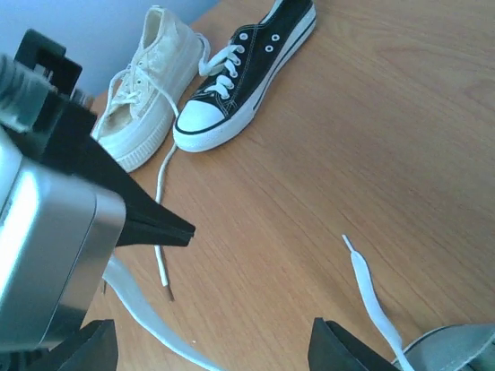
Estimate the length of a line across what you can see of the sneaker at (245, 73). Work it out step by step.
Real span ≈ 7.3 cm
Opposite edges: (216, 54), (267, 89)
Span in pixels = √((267 - 216)² + (89 - 54)²) = 62 px
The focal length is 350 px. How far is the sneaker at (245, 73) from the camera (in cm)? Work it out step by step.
Distance = focal length × real span / span in pixels = 350 × 7.3 / 62 = 41.2 cm
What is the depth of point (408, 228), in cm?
28.7
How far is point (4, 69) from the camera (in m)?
0.070
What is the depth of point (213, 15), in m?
0.571
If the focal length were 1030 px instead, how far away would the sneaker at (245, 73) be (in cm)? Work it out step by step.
Distance = focal length × real span / span in pixels = 1030 × 7.3 / 62 = 121.3 cm
